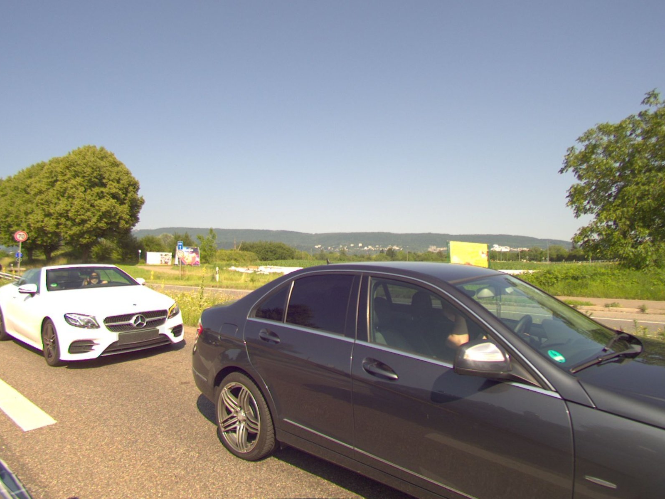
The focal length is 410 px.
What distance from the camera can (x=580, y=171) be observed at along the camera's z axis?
23.9 meters

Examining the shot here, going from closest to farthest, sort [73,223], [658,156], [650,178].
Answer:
[650,178]
[658,156]
[73,223]

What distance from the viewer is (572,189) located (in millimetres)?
26694

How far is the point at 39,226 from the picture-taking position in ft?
163

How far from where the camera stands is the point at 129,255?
66.5 metres

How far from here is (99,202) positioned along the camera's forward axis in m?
50.8

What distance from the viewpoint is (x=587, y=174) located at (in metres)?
25.4

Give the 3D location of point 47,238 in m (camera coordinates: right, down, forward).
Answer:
(-40.23, -1.47, 56.70)

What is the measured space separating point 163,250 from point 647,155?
67799 millimetres

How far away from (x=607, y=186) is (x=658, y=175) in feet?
9.79

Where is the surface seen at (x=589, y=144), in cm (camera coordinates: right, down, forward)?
(1535, -608, 2554)

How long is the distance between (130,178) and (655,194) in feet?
183

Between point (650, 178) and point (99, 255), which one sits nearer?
point (650, 178)

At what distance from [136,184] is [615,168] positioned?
53.4 m

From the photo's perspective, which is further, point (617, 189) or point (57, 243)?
point (57, 243)

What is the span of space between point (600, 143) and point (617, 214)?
5602mm

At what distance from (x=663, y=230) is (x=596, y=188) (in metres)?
6.81

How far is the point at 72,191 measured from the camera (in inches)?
1920

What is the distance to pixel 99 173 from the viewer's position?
5236cm

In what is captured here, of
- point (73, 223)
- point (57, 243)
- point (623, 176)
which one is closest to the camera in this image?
point (623, 176)

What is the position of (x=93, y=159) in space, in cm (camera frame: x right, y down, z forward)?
(-3302, -1210, 5574)

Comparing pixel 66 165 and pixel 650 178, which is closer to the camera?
pixel 650 178

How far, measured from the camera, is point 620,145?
78.9 feet
